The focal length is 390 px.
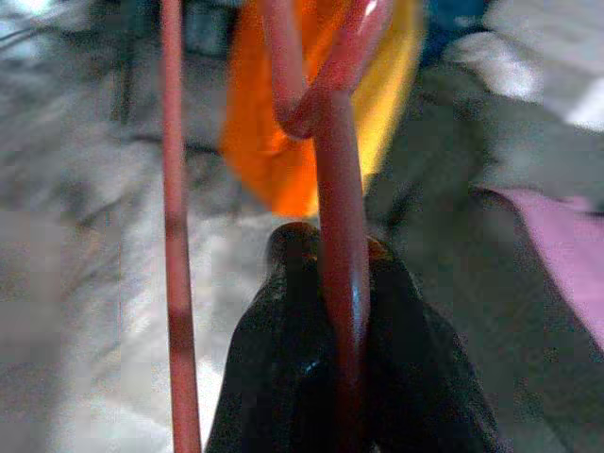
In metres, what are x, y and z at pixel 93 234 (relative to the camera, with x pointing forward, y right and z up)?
(0.829, -0.459, -0.017)

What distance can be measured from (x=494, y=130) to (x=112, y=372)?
0.916 metres

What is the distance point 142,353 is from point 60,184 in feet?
1.438

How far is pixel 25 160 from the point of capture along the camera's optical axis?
864 millimetres

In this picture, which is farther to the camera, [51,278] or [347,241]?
[51,278]

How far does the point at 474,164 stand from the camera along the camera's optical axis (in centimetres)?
88.5

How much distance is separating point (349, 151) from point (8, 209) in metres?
0.963

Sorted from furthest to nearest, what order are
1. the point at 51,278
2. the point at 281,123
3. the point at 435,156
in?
the point at 435,156 → the point at 51,278 → the point at 281,123

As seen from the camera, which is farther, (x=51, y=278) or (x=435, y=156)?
(x=435, y=156)

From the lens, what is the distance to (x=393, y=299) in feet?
0.208

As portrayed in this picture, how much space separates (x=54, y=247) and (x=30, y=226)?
0.222 ft

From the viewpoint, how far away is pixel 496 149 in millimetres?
838

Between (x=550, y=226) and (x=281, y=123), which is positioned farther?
(x=550, y=226)

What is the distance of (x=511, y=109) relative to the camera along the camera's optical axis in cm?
84.0

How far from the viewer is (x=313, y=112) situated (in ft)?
0.239

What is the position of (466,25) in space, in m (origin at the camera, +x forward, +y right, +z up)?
(0.931, 0.393, 0.493)

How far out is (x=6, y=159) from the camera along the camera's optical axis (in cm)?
84.9

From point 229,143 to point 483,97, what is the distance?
607 mm

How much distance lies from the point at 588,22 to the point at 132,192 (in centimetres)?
110.0

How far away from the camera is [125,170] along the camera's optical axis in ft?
3.161

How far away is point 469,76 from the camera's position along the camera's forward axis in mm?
911

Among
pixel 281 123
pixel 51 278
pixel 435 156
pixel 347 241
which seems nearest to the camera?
pixel 347 241

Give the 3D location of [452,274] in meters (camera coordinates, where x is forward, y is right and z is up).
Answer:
(0.909, 0.348, -0.112)
